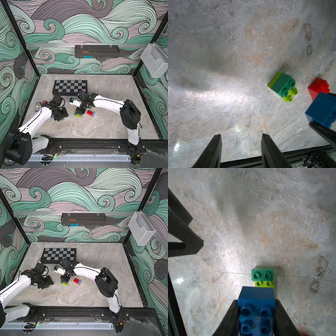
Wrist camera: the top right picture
Question: How far is the fingertip position from the dark-blue brick at (323, 109) in metres? Just the number.
Answer: 0.112

